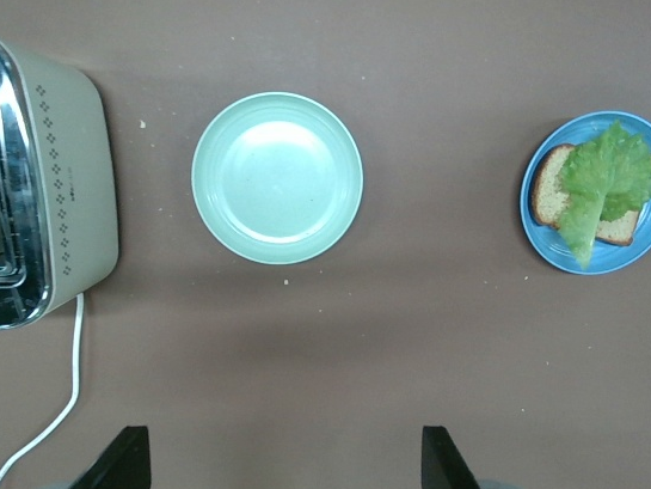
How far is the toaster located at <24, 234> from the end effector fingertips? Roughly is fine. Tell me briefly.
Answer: The toaster located at <24, 234> sits 33 centimeters from the gripper's fingertips.
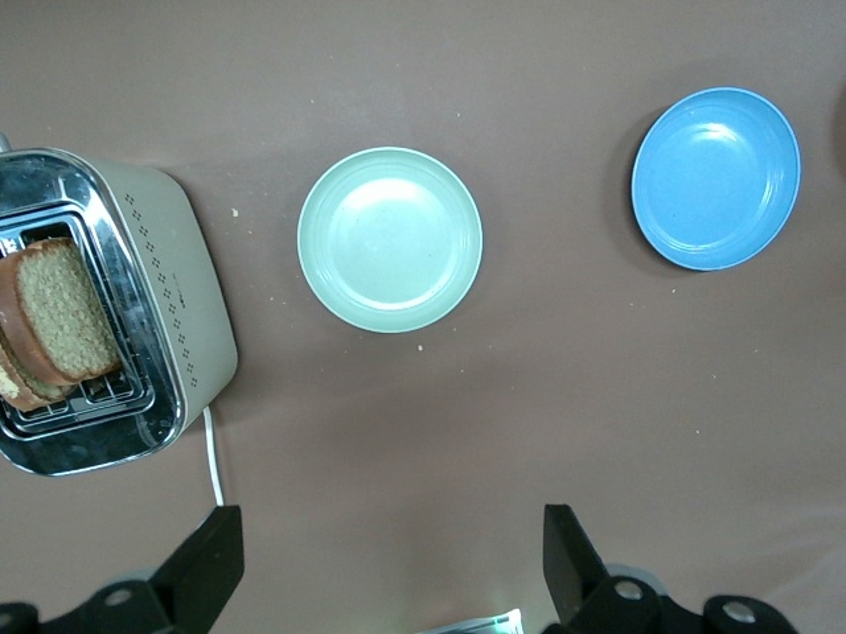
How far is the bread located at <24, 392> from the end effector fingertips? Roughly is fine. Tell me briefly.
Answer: The bread located at <24, 392> sits 34 centimeters from the gripper's fingertips.
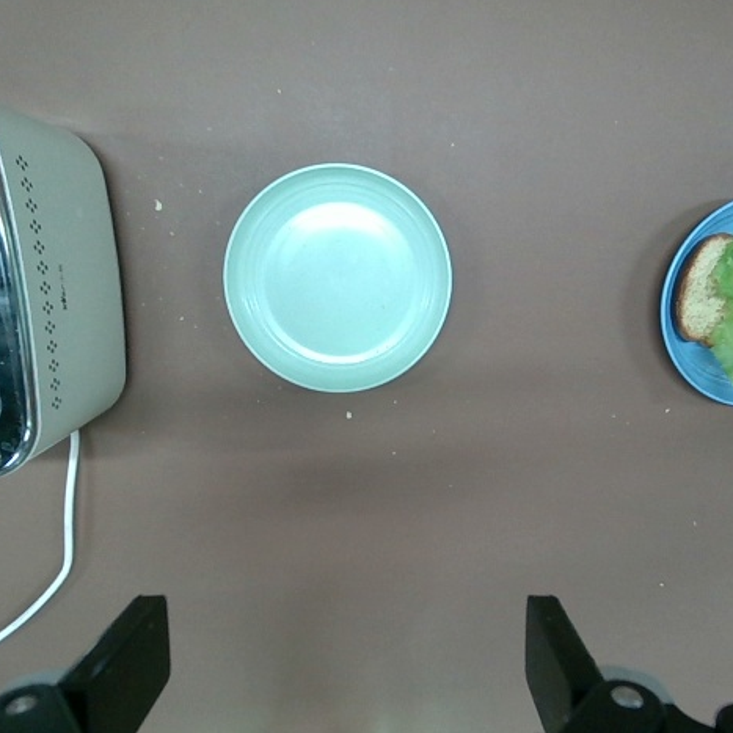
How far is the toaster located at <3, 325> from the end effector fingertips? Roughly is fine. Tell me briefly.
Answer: The toaster located at <3, 325> sits 32 centimeters from the gripper's fingertips.
